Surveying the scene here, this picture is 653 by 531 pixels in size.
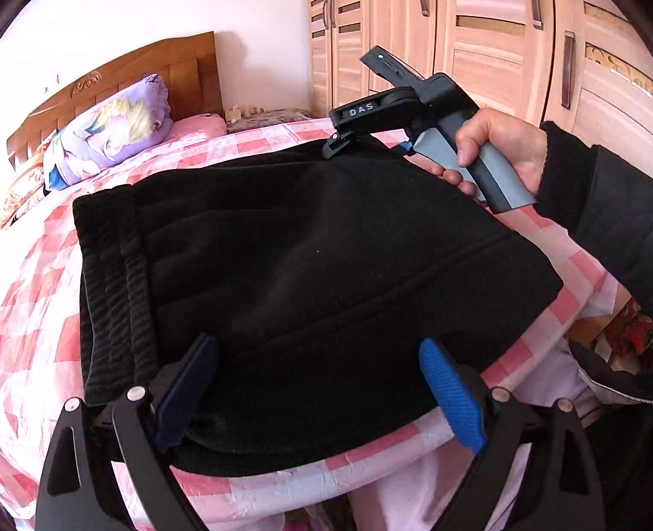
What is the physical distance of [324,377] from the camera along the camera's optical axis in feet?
0.354

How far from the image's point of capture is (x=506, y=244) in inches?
6.00

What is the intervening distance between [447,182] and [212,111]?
5.368ft

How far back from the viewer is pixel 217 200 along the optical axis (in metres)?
0.168

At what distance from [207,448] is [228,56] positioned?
188.1 centimetres

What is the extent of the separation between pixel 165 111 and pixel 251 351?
1.442m

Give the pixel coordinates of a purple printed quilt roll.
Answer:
(107,133)

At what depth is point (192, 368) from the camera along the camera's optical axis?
0.273 feet

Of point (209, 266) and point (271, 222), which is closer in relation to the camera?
point (209, 266)

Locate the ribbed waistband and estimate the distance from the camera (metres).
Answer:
[116,287], 0.114 metres

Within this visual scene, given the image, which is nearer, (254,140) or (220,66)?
(254,140)

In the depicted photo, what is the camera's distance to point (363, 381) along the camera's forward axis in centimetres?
10.9

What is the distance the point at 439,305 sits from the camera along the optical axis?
5.09 inches

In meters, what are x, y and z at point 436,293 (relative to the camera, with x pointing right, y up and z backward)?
(0.059, -0.015, -0.132)

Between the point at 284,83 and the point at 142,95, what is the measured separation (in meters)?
1.012

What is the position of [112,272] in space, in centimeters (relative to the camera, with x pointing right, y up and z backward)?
(-12.5, -0.3, -11.7)

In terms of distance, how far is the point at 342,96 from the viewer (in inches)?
47.14

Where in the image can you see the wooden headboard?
(149, 69)

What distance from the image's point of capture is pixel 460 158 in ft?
0.600

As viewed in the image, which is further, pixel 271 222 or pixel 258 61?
pixel 258 61

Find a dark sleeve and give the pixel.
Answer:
(612,227)
